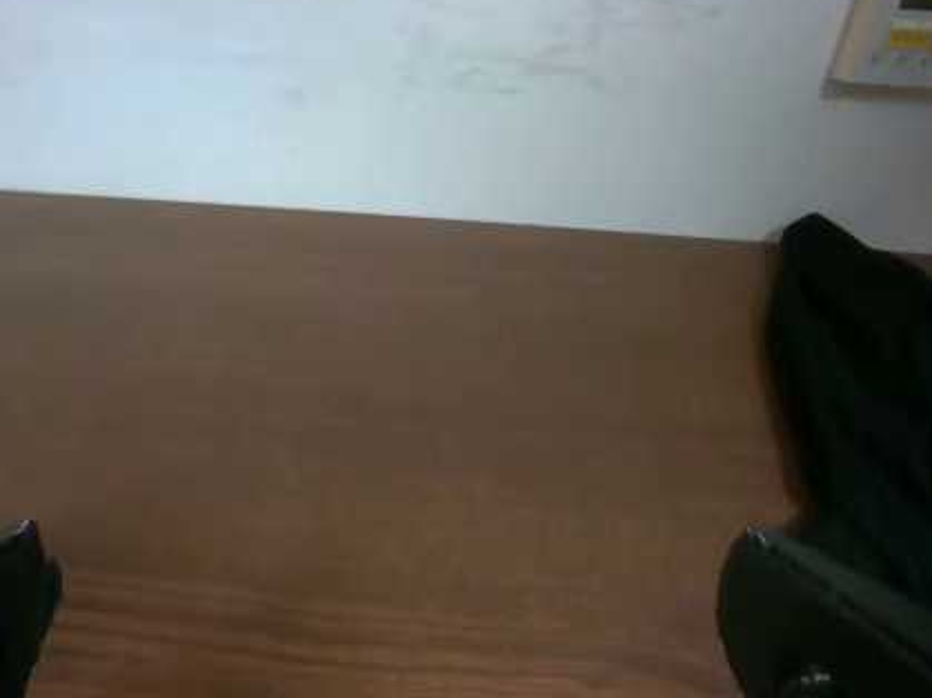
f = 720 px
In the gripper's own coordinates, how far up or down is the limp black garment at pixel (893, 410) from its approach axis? 145 millimetres down
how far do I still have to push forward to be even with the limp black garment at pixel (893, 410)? 256 millimetres
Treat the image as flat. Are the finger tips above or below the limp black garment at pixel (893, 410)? below
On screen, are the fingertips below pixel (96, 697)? no
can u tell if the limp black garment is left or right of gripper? right
